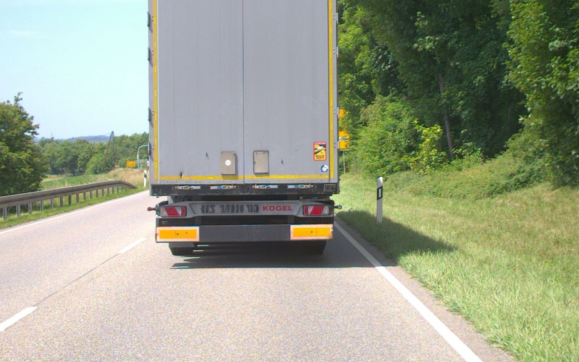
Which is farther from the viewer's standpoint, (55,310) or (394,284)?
(394,284)

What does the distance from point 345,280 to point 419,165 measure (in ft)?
140

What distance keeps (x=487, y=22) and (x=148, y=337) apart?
4308cm

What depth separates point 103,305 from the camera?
1346cm

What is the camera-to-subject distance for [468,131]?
54.2m

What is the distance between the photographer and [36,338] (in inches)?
438

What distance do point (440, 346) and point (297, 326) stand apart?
1623mm

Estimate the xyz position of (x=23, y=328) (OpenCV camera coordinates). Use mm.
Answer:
(-2372, 1310, 11735)

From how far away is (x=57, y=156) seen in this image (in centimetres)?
4950

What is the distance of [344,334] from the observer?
37.0 feet

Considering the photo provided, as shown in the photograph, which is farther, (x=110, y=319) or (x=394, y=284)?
(x=394, y=284)

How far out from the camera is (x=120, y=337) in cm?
1109

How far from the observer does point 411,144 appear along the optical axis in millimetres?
57926

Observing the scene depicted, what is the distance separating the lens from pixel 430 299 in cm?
1407

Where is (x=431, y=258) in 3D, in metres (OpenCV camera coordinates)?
(1.90, 1.03, 17.61)

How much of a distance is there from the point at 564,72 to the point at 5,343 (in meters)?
26.0

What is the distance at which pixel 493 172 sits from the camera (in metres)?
43.1

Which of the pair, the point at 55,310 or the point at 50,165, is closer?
the point at 55,310

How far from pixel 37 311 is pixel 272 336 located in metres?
3.05

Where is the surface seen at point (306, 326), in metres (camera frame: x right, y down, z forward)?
(0.16, 1.30, 11.83)

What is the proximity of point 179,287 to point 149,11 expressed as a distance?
3.82 m

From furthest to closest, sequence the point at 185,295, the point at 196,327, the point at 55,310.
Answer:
the point at 185,295
the point at 55,310
the point at 196,327

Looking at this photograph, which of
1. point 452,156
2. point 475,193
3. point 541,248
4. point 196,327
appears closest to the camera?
point 196,327
